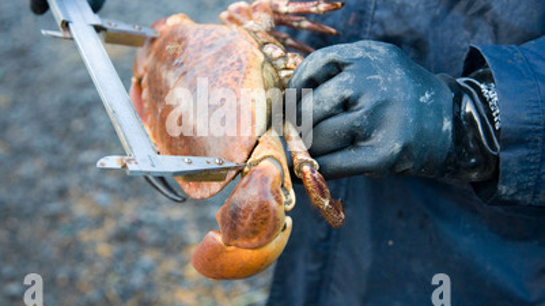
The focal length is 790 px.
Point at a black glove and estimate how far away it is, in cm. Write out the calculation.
Position in the image: (394, 114)
Opposite edges: (288, 85), (498, 150)
Size in pixels = sqrt((498 - 288)^2 + (150 - 85)^2) = 220 px
True size ≈ 16.4 cm
Distance from the camera = focal length * true size / size in pixels = 790 * 16.4 / 220 = 58.9 cm
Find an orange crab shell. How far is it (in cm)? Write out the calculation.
Position in the image: (215, 72)
Opposite edges: (185, 15), (219, 191)
Size in pixels = sqrt((219 - 185)^2 + (191 - 15)^2) = 179 px
True size ≈ 14.8 cm
Distance from the camera = focal length * true size / size in pixels = 790 * 14.8 / 179 = 65.3 cm
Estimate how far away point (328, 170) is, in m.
0.599
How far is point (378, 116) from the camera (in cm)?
58.2
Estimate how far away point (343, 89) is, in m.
0.583
